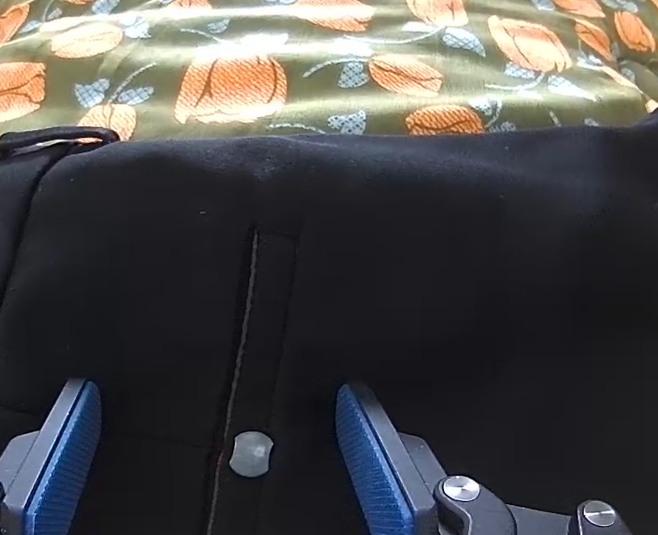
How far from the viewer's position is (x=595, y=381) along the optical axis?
118mm

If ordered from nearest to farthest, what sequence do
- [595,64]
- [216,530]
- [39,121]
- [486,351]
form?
[216,530] < [486,351] < [39,121] < [595,64]

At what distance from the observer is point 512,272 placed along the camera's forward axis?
12.0cm

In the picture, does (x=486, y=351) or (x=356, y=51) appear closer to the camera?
(x=486, y=351)

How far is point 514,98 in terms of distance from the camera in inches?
7.63

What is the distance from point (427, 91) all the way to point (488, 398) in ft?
0.427

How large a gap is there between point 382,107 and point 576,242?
0.308 ft

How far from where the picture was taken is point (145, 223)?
113mm

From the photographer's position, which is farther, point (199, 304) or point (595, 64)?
point (595, 64)

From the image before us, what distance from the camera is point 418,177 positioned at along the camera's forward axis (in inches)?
4.88

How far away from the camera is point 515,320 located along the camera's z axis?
119 millimetres

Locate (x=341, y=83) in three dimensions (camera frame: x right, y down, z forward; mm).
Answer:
(8, -75, 197)

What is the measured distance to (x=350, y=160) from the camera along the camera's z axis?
12.3 cm

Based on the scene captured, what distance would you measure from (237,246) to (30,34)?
222 millimetres

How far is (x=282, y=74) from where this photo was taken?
199 mm

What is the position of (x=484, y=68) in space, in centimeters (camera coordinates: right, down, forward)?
(7.4, -8.8, 20.8)

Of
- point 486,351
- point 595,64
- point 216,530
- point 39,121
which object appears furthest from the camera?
point 595,64

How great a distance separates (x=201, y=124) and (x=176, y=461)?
0.130m

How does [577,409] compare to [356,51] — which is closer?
[577,409]

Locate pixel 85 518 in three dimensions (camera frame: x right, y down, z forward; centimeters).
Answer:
(-5.2, 5.8, 9.3)

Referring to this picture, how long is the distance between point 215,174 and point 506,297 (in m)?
0.078

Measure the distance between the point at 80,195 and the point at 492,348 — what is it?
0.111 meters

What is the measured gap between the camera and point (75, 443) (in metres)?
0.087
